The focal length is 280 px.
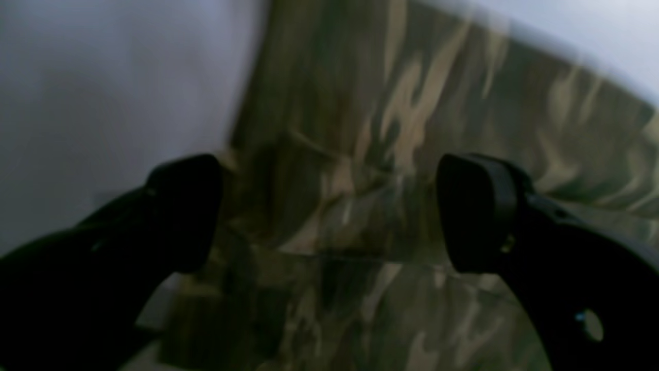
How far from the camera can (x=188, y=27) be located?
134 millimetres

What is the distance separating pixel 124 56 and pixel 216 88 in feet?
0.141

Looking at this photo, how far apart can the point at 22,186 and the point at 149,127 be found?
65 mm

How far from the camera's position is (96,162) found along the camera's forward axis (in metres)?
0.135

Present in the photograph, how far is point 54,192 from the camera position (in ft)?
0.437

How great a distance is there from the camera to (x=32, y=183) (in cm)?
13.1

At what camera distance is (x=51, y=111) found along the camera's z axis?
5.09 inches

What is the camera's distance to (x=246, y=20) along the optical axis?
0.457ft

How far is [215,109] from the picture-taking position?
14.1cm

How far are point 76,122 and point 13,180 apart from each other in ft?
0.135

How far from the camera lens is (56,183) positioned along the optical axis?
0.133 m

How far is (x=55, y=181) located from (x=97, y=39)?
0.070m

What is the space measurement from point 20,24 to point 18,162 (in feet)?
0.208

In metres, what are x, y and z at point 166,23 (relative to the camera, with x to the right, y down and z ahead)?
(-0.080, -0.078, 0.132)

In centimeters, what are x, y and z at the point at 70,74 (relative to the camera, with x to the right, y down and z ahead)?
(-12.4, -5.3, 12.9)

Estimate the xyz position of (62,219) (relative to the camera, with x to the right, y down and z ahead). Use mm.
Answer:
(-134, 15, 135)

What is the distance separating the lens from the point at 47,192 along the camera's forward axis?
13.3 cm

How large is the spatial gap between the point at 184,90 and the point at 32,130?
72 millimetres
